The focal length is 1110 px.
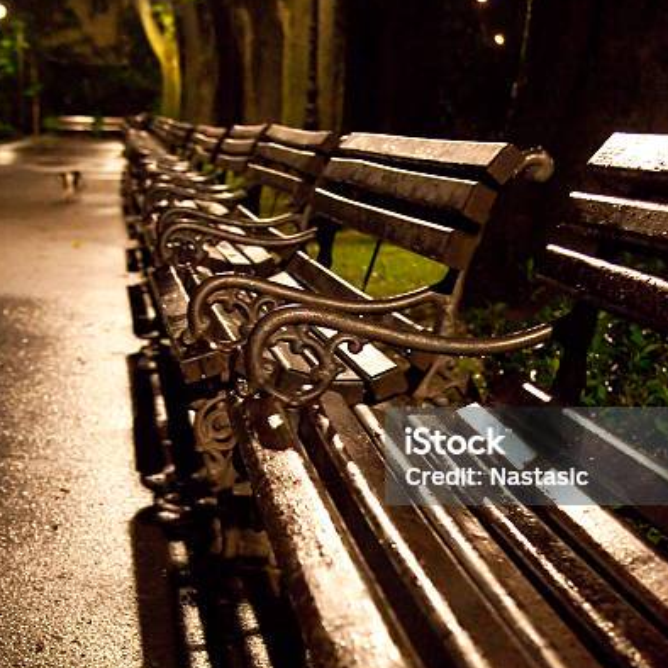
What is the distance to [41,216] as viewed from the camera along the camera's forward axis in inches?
534

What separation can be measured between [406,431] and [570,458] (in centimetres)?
47

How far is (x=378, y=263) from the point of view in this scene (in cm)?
929

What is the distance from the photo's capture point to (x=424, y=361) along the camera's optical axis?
314 centimetres

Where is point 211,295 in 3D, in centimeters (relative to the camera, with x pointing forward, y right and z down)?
(327, -36, -11)

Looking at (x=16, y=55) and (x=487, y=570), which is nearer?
(x=487, y=570)

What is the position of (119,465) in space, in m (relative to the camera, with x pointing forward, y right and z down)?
(4.19, -0.81, 0.50)

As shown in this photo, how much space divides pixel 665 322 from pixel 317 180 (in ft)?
9.94

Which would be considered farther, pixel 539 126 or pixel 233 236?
pixel 539 126

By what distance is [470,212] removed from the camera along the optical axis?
9.73 feet

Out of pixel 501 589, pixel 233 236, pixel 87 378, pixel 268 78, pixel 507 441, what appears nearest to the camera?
pixel 501 589

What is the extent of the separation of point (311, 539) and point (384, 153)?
2.36 metres

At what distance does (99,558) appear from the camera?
330cm

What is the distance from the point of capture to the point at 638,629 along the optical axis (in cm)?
178

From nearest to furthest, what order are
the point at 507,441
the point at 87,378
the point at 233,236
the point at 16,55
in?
the point at 507,441
the point at 233,236
the point at 87,378
the point at 16,55

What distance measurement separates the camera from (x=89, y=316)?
23.5ft

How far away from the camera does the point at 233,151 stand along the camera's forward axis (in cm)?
859

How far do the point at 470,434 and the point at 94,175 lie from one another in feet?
70.0

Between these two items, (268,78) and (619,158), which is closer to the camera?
(619,158)

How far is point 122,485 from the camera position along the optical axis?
3958 mm

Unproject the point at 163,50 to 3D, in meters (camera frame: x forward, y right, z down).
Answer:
(37.86, -5.89, -9.82)

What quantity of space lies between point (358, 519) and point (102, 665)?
870mm

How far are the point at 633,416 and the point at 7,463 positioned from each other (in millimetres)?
2250
